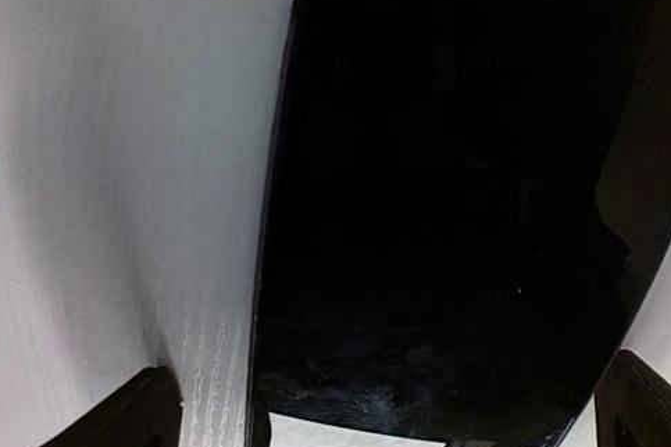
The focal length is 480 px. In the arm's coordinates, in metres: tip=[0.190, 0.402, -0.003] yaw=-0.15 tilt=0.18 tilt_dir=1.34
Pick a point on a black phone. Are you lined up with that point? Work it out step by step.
Black phone: at (509, 49)
Where the gripper would land: (374, 393)
Error right in the image ≈ 0.022 m
Error up in the image ≈ 0.072 m
Image right, in the arm's axes = (cos(yaw), sin(yaw)) = (cos(-0.15), sin(-0.15)) = (0.989, -0.149)
Image up, in the arm's axes = (-sin(yaw), cos(yaw)) = (0.149, 0.989)
Move = error right × image right + error up × image up = 0.022 × (0.989, -0.149) + 0.072 × (0.149, 0.989) = (0.032, 0.068) m
Target = tip + move = (0.190, 0.402) + (0.032, 0.068) = (0.222, 0.470) m
Distance to move = √(0.032² + 0.068²) = 0.075 m
Lined up (within 0.02 m)? 0.075 ≥ 0.02, so no
